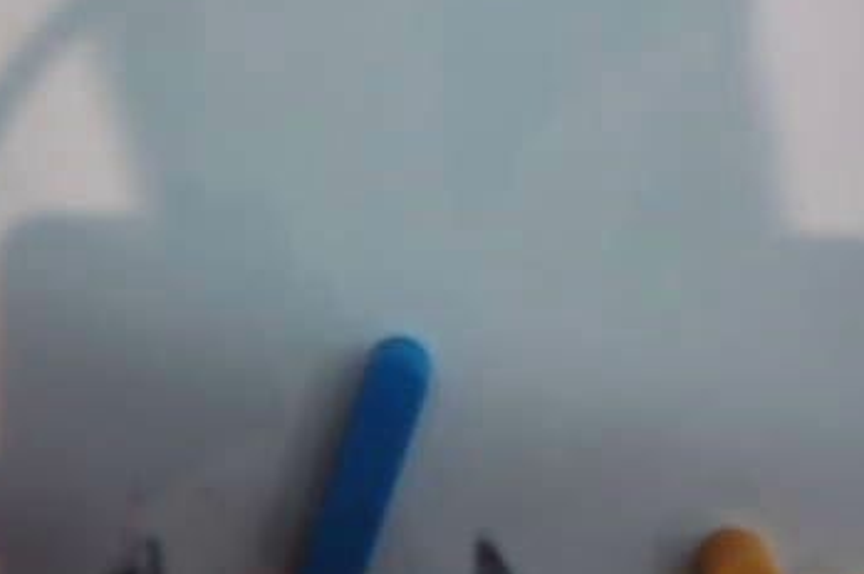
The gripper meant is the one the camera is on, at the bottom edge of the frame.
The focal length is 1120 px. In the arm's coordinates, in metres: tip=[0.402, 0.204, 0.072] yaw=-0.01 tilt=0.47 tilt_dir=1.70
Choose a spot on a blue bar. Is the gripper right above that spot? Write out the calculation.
Blue bar: pixel (360, 473)
Going straight down, the gripper lands at: (354, 456)
Error right in the image ≈ 0.001 m
Error up in the image ≈ -0.002 m
Image right, in the arm's axes = (cos(yaw), sin(yaw)) = (cos(-0.01), sin(-0.01)) = (1.000, -0.010)
Image up, in the arm's axes = (-sin(yaw), cos(yaw)) = (0.010, 1.000)
Move = error right × image right + error up × image up = 0.001 × (1.000, -0.010) + (-0.002) × (0.010, 1.000) = (0.001, -0.002) m
Target = tip + move = (0.402, 0.204) + (0.001, -0.002) = (0.403, 0.202) m
Distance to move = √(0.001² + (-0.002)²) = 0.002 m
Lined up (within 0.02 m)? 0.002 < 0.02, so yes
